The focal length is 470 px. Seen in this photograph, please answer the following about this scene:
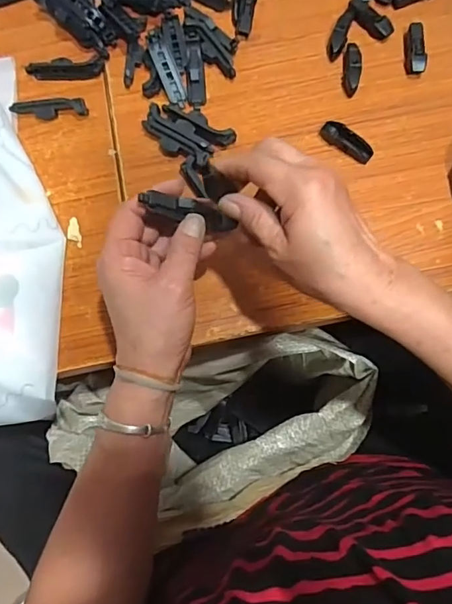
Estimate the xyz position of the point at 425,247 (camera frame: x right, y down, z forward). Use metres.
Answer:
(0.179, -0.049, 0.418)

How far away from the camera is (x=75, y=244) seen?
44.1cm

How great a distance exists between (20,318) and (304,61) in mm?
367

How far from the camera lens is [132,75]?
0.47 m

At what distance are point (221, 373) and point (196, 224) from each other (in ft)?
0.73

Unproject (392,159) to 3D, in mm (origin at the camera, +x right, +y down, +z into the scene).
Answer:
(156, -133, 438)

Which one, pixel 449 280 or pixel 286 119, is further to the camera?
pixel 286 119

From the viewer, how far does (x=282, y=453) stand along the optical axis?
46.5 centimetres

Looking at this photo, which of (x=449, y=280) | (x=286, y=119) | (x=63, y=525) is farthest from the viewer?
(x=286, y=119)

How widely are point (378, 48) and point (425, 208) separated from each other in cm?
17.6

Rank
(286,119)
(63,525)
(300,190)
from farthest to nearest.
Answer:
(286,119) → (63,525) → (300,190)

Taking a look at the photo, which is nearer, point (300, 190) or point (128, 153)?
point (300, 190)

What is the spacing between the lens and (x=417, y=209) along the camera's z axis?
1.396 feet

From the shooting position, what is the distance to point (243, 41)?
1.576ft

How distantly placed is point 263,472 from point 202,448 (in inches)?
8.83

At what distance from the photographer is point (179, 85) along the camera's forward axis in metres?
0.46

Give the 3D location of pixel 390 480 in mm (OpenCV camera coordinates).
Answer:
(131, 142, 369)

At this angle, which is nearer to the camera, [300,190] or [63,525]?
[300,190]

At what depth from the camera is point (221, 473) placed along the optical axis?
47.1cm

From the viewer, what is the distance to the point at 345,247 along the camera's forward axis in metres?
0.29

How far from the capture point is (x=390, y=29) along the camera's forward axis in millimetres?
464

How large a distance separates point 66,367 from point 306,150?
29.8 cm

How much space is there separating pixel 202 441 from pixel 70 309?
335 millimetres
